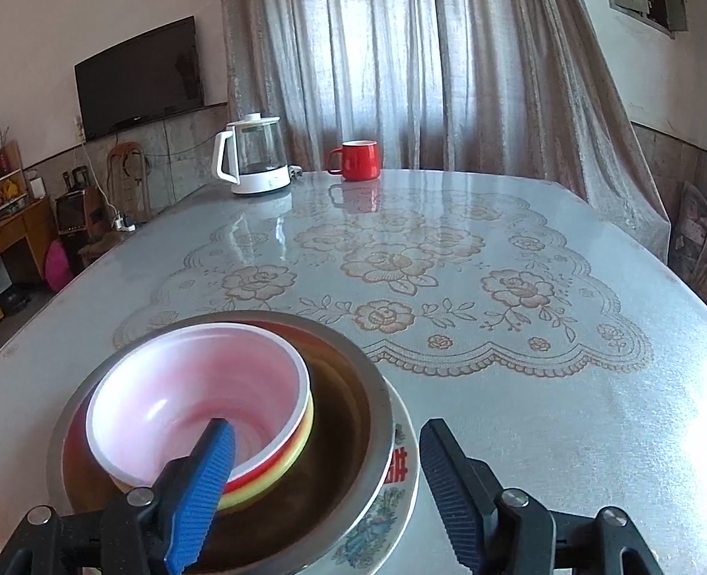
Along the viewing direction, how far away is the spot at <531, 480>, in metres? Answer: 0.18
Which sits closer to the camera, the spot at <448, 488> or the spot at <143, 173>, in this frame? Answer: spot at <448, 488>
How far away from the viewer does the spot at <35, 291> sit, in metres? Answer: 2.16
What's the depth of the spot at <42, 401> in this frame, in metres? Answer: 0.24
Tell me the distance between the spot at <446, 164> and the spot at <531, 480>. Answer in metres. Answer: 1.86
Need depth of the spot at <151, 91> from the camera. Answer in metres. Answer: 1.78
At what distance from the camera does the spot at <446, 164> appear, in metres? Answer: 1.84
